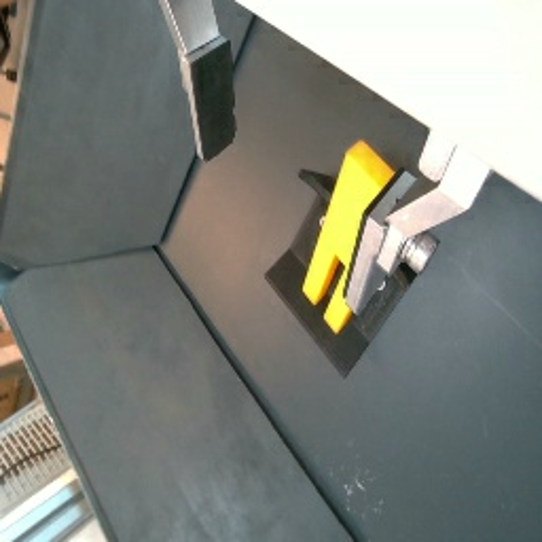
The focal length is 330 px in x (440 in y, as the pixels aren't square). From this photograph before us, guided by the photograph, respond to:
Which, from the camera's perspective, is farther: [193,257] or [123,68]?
[193,257]

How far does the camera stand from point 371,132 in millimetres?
335

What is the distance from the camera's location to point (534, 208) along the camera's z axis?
0.274 meters

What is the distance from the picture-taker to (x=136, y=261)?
50.0 centimetres

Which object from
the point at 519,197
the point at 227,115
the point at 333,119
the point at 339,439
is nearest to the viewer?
the point at 227,115

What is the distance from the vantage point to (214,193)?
0.443 metres

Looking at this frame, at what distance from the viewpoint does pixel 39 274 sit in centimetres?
49.2

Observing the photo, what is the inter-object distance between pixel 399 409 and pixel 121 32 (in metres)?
0.441

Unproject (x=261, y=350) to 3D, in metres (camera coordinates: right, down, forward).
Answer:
(-0.004, 0.077, 0.429)

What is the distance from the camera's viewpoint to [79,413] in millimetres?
422

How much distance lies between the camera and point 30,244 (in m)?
0.478

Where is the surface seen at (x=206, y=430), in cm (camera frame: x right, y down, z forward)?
(-7.4, 15.2, 41.6)

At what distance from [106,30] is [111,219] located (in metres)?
0.185

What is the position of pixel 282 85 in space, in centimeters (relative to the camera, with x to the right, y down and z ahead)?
(2.0, -16.0, 37.9)

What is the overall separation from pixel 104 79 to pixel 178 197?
0.468 feet

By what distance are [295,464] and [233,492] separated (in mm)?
78

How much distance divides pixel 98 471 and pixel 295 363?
26.0cm

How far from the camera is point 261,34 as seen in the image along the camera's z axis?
1.266ft

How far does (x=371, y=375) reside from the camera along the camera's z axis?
358 millimetres

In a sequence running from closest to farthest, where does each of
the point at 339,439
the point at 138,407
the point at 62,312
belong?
the point at 339,439 < the point at 138,407 < the point at 62,312

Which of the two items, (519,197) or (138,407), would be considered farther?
(138,407)

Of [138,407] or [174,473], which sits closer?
[174,473]

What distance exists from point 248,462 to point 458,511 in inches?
8.91
